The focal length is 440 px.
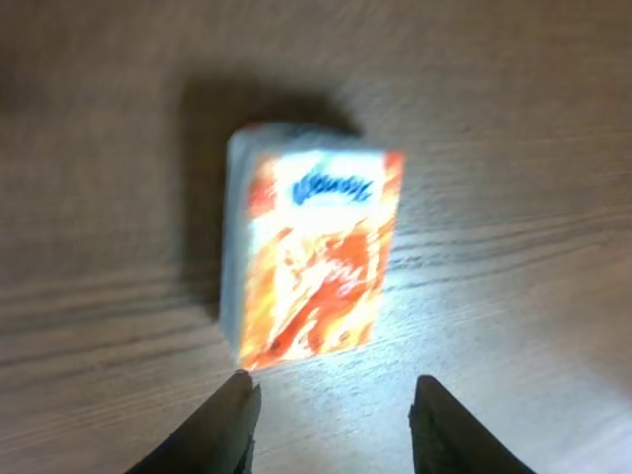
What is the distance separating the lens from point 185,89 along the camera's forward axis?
0.13 metres

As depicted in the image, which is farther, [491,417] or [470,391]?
[491,417]

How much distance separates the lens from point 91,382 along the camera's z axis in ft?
0.50

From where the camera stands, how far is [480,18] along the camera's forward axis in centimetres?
15.9

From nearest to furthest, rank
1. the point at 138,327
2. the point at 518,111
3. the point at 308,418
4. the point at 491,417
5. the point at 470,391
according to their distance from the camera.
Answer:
the point at 138,327 → the point at 518,111 → the point at 308,418 → the point at 470,391 → the point at 491,417

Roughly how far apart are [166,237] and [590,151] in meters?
0.21

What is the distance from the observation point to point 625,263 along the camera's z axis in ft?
0.93

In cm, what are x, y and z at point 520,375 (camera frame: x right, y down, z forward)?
(13.3, 9.0, 28.1)

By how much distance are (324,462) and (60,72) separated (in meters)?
0.21

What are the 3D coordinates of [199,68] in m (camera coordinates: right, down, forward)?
(-0.033, -0.048, 0.126)

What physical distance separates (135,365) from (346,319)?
0.08 meters

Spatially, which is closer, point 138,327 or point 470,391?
point 138,327

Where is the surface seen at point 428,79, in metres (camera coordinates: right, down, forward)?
(0.041, -0.058, 0.160)

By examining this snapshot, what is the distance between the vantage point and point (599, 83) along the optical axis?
0.659 feet

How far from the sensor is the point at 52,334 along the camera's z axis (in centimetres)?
13.9

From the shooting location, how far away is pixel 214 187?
0.468 ft

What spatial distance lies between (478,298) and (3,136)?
0.21 metres

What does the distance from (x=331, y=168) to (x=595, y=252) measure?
0.704 ft

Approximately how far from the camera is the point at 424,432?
8.0 centimetres

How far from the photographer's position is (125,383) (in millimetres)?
158

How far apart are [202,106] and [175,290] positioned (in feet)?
0.20

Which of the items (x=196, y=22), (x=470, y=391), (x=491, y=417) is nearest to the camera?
(x=196, y=22)

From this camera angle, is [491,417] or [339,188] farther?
[491,417]
